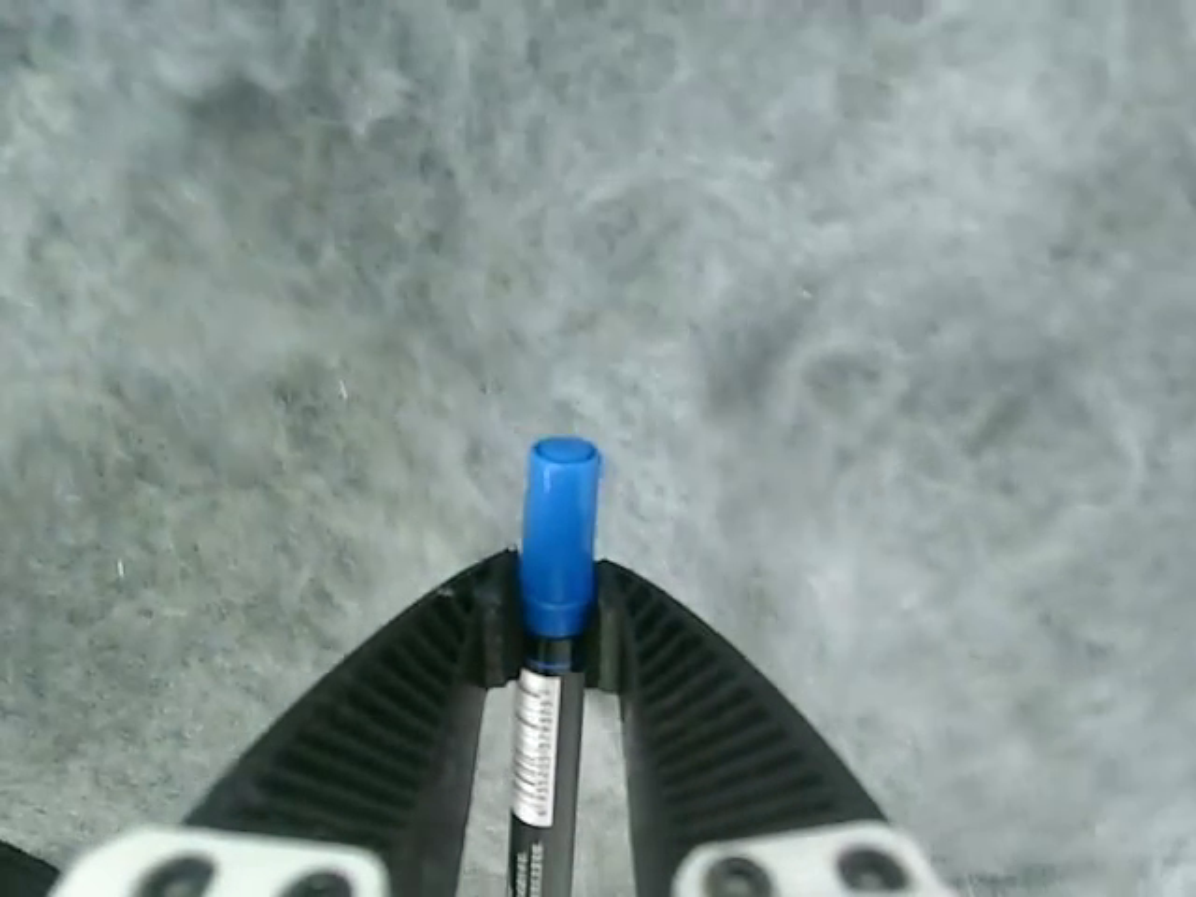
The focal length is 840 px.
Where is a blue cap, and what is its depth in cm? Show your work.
Pixel: (557, 526)
Endpoints: (552, 637), (565, 438)
Size in pixels = sqrt((565 - 552)**2 + (637 - 438)**2) = 199 px
True size ~ 3.0 cm
Distance from the camera = focal length * true size / size in pixels = 840 * 3.0 / 199 = 12.7 cm
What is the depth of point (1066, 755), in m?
0.205
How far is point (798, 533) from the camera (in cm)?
17.7
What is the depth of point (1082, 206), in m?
0.144
